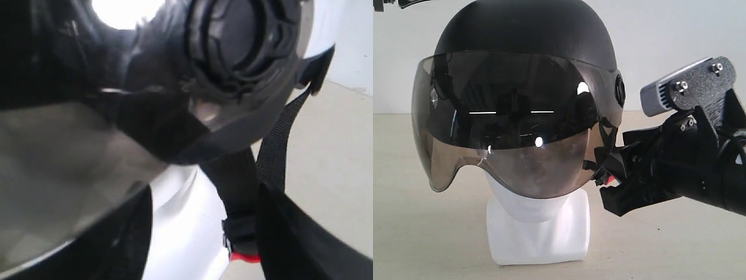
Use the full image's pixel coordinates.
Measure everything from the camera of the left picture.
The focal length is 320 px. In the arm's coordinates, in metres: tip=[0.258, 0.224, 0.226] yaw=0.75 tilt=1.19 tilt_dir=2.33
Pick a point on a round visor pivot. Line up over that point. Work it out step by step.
Round visor pivot: pixel (244, 32)
Going straight down, the gripper lands at: (205, 202)
Error right in the image ≈ 0.009 m
Error up in the image ≈ 0.004 m
Image right, in the arm's axes = (cos(yaw), sin(yaw)) = (cos(0.75), sin(0.75)) = (0.732, 0.682)
Image up, in the arm's axes = (-sin(yaw), cos(yaw)) = (-0.682, 0.732)
Move = error right × image right + error up × image up = 0.009 × (0.732, 0.682) + 0.004 × (-0.682, 0.732) = (0.004, 0.009) m
New position = tip + move = (0.258, 0.224) + (0.004, 0.009) = (0.262, 0.233) m
Distance to move = √(0.004² + 0.009²) = 0.010 m
Lined up to begin with (within 0.02 m)? 0.010 < 0.02, so yes
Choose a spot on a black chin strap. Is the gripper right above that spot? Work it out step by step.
Black chin strap: pixel (237, 184)
Going straight down, the gripper lands at: (205, 202)
Error right in the image ≈ 0.014 m
Error up in the image ≈ 0.020 m
Image right, in the arm's axes = (cos(yaw), sin(yaw)) = (cos(0.75), sin(0.75)) = (0.732, 0.682)
Image up, in the arm's axes = (-sin(yaw), cos(yaw)) = (-0.682, 0.732)
Move = error right × image right + error up × image up = 0.014 × (0.732, 0.682) + 0.020 × (-0.682, 0.732) = (-0.003, 0.024) m
New position = tip + move = (0.258, 0.224) + (-0.003, 0.024) = (0.255, 0.248) m
Distance to move = √((-0.003)² + 0.024²) = 0.024 m
Lined up (within 0.02 m)? 0.024 ≥ 0.02, so no
